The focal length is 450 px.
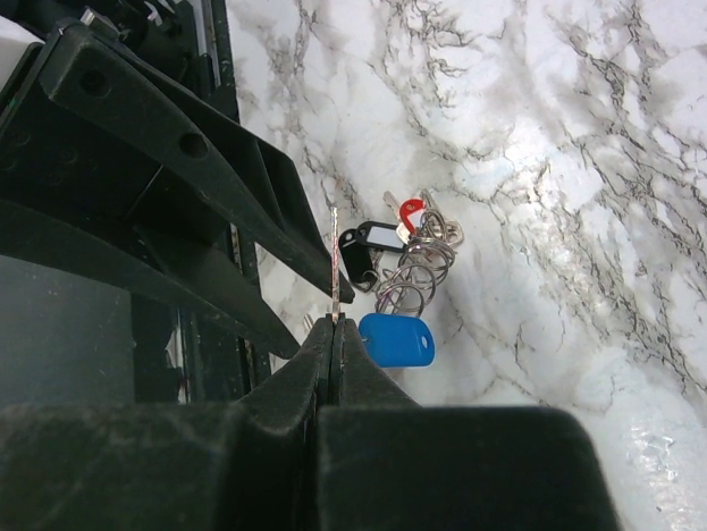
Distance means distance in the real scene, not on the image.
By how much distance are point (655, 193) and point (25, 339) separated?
0.630 m

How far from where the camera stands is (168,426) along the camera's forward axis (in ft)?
0.109

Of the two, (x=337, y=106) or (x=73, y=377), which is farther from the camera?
(x=73, y=377)

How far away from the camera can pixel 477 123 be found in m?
0.340

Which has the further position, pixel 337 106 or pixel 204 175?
pixel 337 106

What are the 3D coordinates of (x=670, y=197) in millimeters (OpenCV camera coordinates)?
(196, -42, 273)

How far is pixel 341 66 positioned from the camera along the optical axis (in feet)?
1.348

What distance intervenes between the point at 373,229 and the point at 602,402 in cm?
19.0

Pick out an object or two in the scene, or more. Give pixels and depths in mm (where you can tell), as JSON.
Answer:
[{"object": "silver key", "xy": [334, 256]}, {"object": "blue tag", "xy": [395, 339], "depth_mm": 183}]

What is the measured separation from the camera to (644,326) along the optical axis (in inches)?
10.33

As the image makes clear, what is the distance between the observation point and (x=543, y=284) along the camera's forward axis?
0.959 ft

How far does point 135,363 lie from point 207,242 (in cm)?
27.5

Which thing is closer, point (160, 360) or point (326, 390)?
point (326, 390)

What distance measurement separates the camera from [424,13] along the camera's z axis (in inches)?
15.18

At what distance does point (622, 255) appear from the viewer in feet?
0.906

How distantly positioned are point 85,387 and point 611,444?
1.528ft

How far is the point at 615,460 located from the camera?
0.827 feet

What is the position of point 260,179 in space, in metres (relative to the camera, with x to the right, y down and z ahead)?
(-0.039, -0.036, 0.186)
